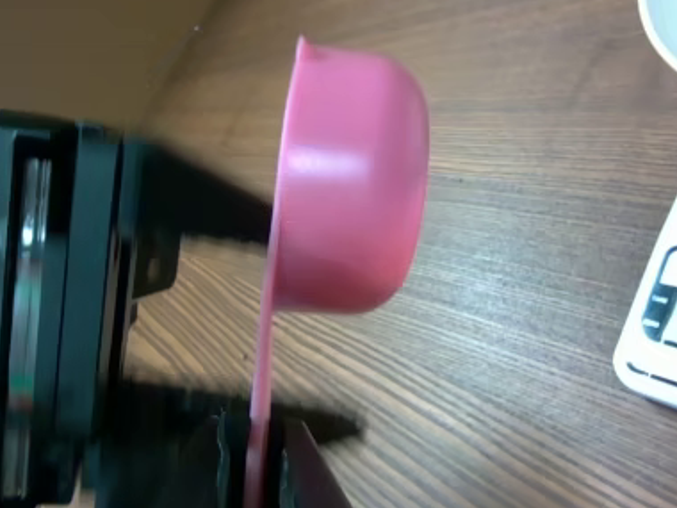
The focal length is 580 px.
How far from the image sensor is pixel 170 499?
6.4 cm

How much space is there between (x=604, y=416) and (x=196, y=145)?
0.505 m

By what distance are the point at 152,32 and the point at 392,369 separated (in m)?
0.643

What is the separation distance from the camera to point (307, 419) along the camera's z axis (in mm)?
168

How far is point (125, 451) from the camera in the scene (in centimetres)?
13.1

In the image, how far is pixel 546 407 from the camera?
28.4 centimetres

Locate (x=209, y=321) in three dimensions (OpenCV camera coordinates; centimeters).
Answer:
(-11.0, 5.7, 47.9)

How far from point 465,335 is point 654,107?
15.2cm

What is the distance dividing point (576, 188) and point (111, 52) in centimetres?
64.8

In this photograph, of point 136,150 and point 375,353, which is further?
point 375,353

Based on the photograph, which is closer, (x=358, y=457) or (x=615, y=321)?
(x=615, y=321)

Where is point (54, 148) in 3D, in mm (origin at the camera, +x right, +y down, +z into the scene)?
(-61, -23, 116)

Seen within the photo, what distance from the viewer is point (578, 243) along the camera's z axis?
0.311 metres

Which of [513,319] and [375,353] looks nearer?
[513,319]

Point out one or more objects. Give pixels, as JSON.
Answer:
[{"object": "scoop", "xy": [350, 184]}]

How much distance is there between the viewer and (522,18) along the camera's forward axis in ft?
1.337

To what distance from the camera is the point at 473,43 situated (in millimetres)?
428

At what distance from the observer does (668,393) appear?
0.243m
